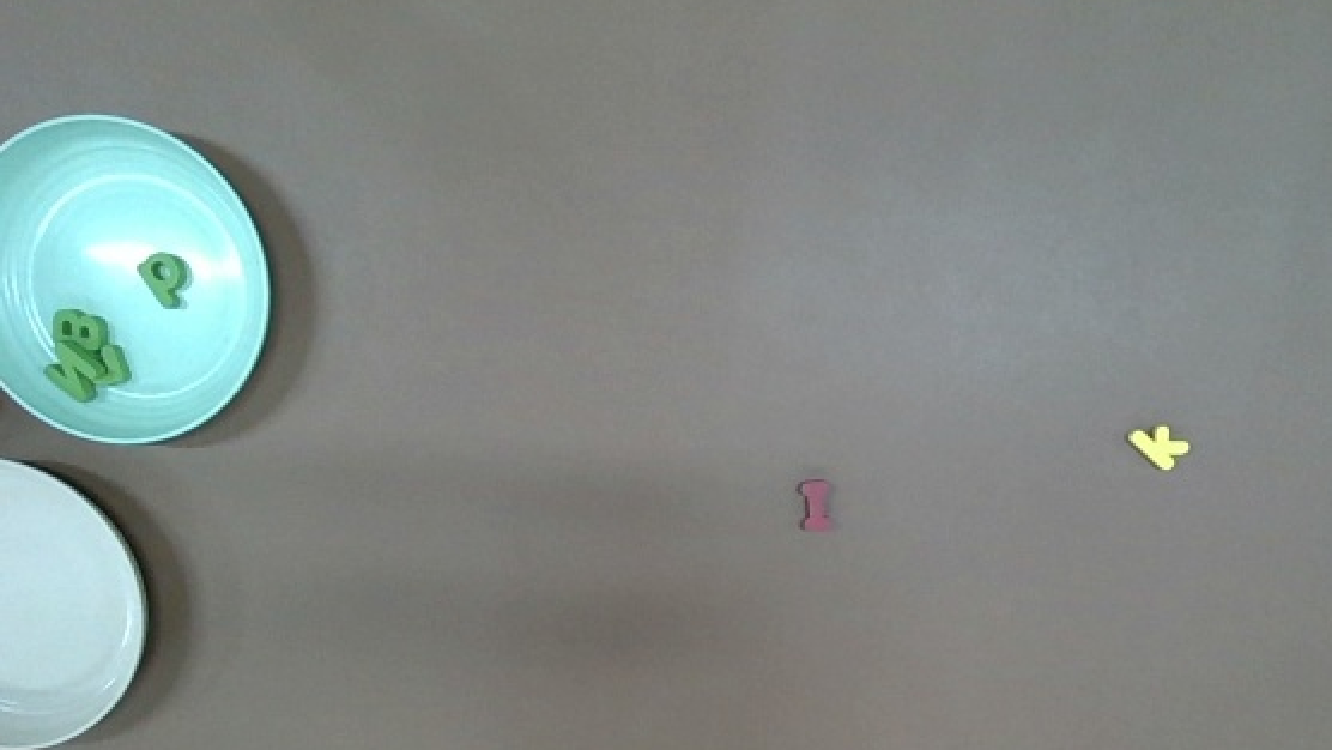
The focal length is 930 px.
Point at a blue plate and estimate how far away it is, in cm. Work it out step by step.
Pixel: (135, 288)
Opposite edges: (135, 123), (135, 442)
Size in the image = 442 − 123 = 319 px
Physical size ≈ 19.5 cm
Depth = focal length × physical size ÷ size in the image = 930 × 19.5 ÷ 319 = 56.8 cm
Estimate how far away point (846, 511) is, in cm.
60.2
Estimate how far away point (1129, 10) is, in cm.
54.9
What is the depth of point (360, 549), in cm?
61.7
